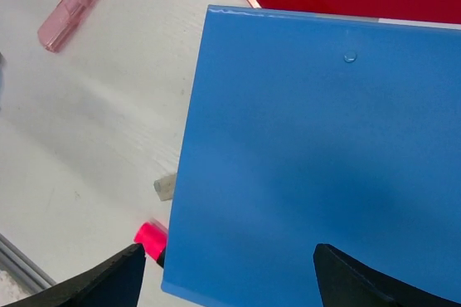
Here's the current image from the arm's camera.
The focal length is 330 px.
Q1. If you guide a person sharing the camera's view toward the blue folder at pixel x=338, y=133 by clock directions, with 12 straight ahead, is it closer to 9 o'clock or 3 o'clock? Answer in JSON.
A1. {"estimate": "3 o'clock"}

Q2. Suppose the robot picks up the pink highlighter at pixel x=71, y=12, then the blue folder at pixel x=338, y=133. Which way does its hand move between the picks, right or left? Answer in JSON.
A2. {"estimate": "right"}

